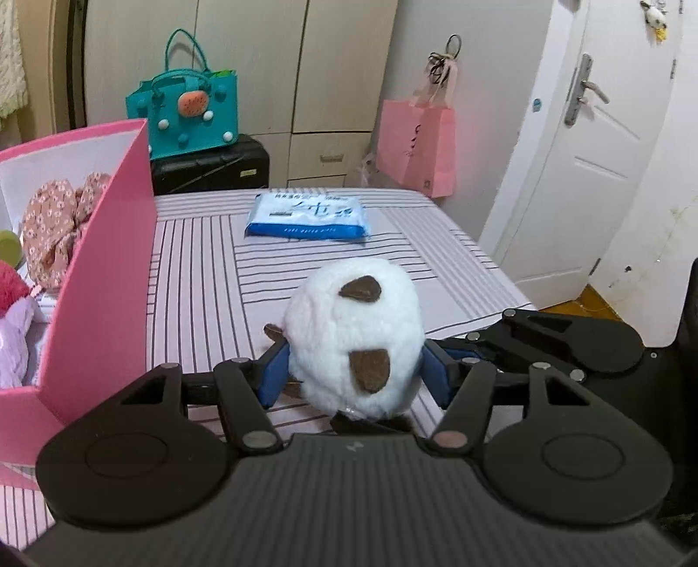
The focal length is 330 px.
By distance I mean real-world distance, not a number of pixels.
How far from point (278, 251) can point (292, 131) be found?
91.8 cm

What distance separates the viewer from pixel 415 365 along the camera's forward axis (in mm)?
143

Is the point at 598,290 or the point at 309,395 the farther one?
the point at 598,290

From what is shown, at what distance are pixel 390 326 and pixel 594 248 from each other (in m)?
1.505

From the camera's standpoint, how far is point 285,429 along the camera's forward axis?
0.551 ft

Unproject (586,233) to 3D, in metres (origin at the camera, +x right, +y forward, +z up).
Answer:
(0.949, 1.069, 0.145)

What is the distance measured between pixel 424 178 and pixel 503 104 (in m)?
0.320

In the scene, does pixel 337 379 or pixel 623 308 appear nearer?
pixel 337 379

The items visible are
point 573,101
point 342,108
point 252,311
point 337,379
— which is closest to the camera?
point 337,379

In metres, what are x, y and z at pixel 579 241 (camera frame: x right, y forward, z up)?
(0.919, 1.082, 0.113)

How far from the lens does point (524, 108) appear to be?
0.636 m

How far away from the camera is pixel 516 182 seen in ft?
2.504

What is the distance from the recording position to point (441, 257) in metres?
0.341

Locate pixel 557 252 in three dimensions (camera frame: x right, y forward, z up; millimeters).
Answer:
(782, 1062, 65)

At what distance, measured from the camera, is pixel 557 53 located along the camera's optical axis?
1.764ft

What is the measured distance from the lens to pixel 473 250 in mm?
367

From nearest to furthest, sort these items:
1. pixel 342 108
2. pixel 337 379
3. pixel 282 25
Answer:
pixel 337 379
pixel 282 25
pixel 342 108

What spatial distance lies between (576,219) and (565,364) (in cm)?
113.7

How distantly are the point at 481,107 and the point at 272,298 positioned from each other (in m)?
0.792

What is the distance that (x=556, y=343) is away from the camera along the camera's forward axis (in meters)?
0.138

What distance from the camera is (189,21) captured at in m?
0.648

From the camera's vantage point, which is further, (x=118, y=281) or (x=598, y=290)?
(x=598, y=290)

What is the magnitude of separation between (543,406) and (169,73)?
2.490 ft
